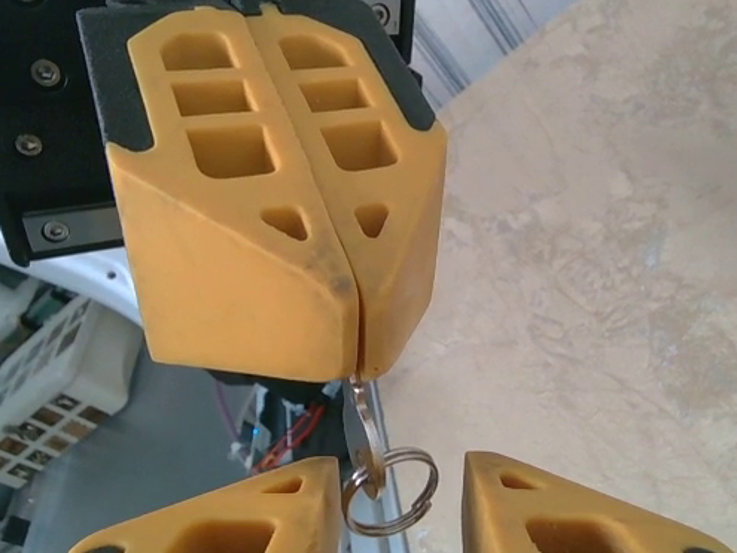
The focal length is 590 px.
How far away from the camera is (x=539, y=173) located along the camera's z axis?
465 millimetres

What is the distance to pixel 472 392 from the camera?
38.7 cm

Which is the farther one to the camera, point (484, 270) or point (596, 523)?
point (484, 270)

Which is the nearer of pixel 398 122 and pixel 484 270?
pixel 398 122

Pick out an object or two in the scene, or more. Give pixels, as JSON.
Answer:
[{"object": "small split ring", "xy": [390, 494]}, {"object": "key", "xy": [359, 415]}]

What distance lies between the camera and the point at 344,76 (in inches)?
3.79

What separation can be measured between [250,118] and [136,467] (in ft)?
2.060

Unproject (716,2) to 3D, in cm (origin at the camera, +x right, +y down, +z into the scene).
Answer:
(27.1, -21.3, 43.7)

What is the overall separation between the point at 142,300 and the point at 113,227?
0.217ft

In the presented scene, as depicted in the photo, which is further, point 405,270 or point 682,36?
point 682,36

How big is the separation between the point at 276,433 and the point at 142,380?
31.5cm

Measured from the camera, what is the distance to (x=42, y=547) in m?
0.662

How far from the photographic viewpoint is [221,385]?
606 millimetres

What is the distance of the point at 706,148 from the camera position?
1.209 ft

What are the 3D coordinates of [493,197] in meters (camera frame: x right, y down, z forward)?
(0.105, -0.066, 0.487)

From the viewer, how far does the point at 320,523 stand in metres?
0.076

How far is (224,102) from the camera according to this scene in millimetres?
90

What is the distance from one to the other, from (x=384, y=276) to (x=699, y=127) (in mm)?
392
